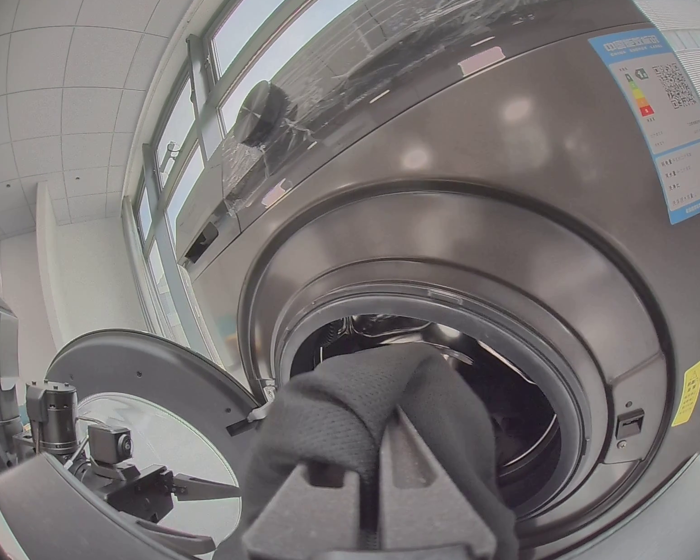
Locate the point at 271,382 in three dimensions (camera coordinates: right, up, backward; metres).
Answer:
(-0.108, -0.140, -0.302)

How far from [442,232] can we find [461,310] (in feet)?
0.163

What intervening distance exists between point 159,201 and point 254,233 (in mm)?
2854

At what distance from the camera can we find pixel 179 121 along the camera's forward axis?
157.7 centimetres

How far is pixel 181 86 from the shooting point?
4.810 ft

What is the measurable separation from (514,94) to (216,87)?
1.869 meters

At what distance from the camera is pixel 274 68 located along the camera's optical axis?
3.210 feet

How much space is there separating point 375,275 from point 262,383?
0.819 feet

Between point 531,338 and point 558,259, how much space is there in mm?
49

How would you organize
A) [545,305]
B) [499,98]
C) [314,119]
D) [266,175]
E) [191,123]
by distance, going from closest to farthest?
1. [499,98]
2. [545,305]
3. [314,119]
4. [266,175]
5. [191,123]

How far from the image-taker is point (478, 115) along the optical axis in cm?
9.8

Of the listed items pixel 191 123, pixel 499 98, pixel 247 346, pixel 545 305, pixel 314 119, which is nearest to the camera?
pixel 499 98

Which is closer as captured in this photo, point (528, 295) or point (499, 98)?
point (499, 98)

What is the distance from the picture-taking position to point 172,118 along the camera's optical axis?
1671 mm

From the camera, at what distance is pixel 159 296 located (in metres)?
2.607

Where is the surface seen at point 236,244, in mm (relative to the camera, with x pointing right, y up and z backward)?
(-123, 38, -240)

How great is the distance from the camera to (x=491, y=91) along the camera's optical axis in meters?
0.089

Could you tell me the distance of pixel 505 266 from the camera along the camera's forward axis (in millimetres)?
120

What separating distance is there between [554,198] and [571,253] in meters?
0.033

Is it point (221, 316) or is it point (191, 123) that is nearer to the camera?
point (221, 316)

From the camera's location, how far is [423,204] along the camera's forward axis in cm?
13.7

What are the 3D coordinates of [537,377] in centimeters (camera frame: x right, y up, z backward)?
(11.8, -6.3, -11.6)

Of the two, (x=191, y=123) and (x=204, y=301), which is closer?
(x=204, y=301)
